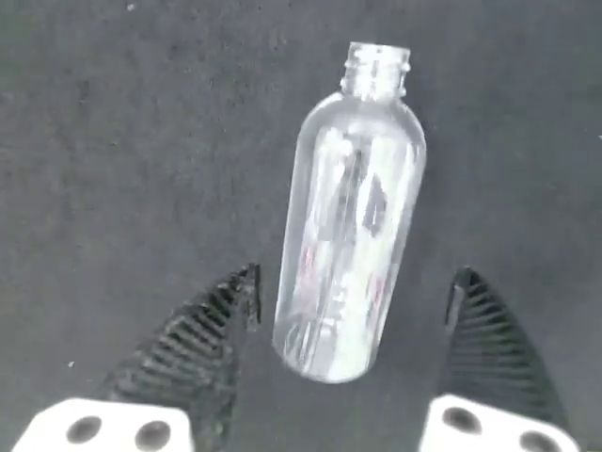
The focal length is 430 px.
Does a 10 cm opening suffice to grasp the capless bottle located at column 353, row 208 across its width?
yes
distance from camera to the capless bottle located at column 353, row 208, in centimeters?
about 13.8 cm
